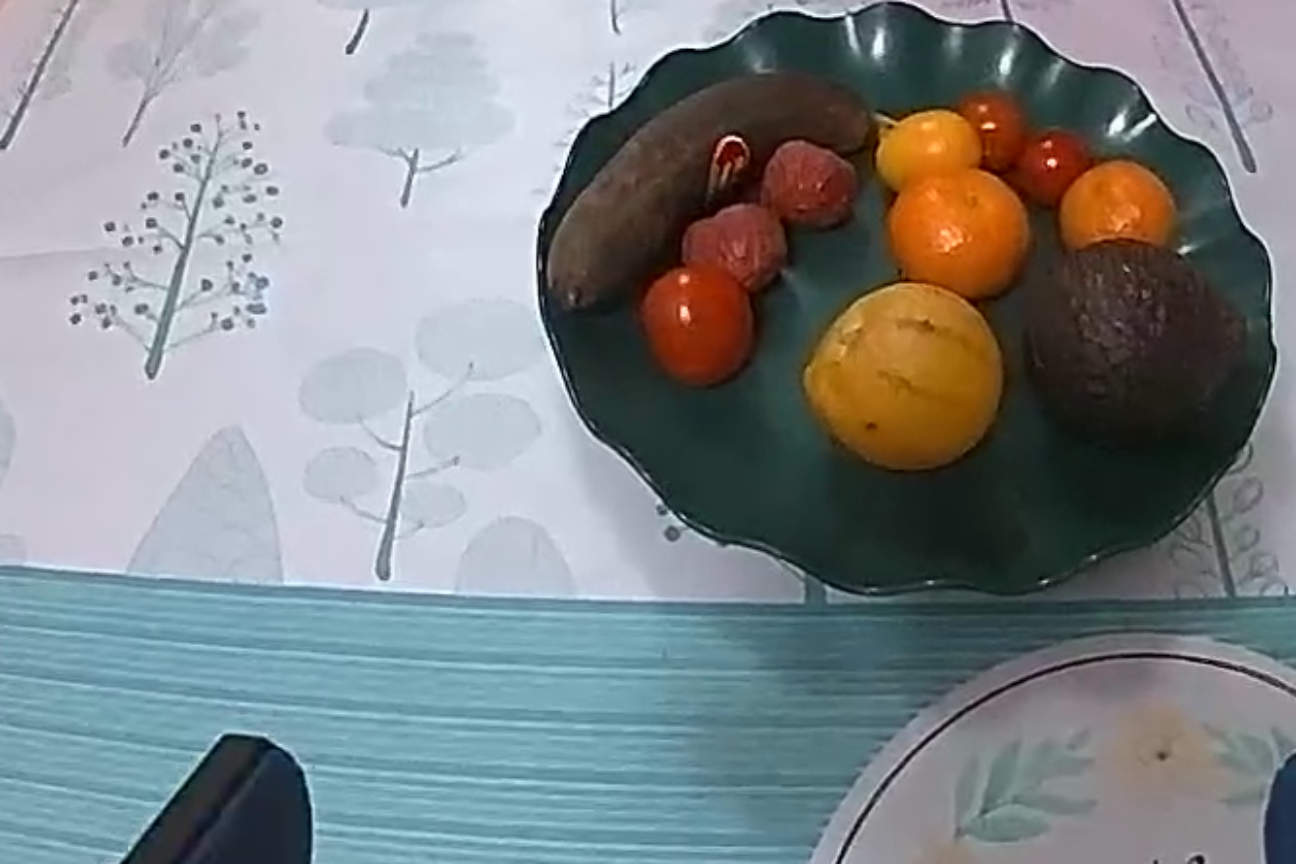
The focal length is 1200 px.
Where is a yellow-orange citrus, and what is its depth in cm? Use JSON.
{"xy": [902, 377], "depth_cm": 32.3}
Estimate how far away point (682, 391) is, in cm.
36.8
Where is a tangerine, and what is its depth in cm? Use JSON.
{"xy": [956, 232], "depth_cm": 36.8}
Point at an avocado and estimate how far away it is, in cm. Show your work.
Position in the image: (1125, 342)
Edges: (1130, 244), (1141, 445)
Size in the image = √((1141 - 1130)² + (445 - 244)²) = 201 px
True size ≈ 6.0 cm
Depth = focal length × true size / size in the image = 1200 × 6.0 / 201 = 35.8 cm
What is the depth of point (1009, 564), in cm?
32.8
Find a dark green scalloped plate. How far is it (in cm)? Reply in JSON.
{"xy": [1170, 532], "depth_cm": 35.7}
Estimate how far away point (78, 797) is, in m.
0.30
